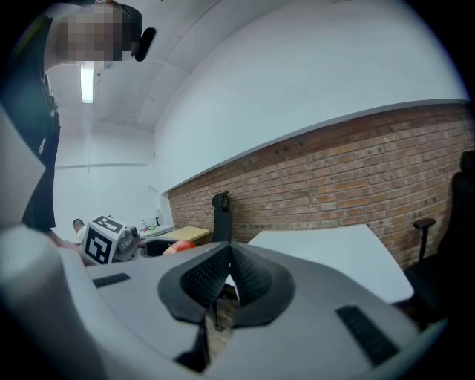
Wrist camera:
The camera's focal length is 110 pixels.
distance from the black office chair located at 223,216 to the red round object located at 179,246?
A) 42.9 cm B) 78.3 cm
B)
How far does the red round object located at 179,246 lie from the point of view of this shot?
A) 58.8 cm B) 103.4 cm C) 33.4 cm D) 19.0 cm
D)
